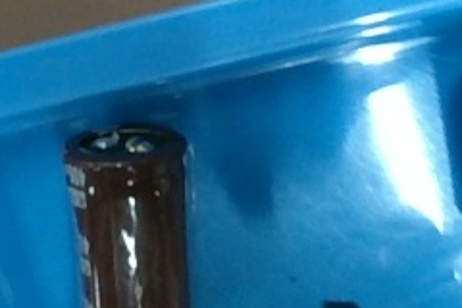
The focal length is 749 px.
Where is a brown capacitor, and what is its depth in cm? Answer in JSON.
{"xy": [131, 260], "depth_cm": 16.7}
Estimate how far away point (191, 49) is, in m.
0.157
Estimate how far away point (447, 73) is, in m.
0.186
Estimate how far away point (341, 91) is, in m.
0.188
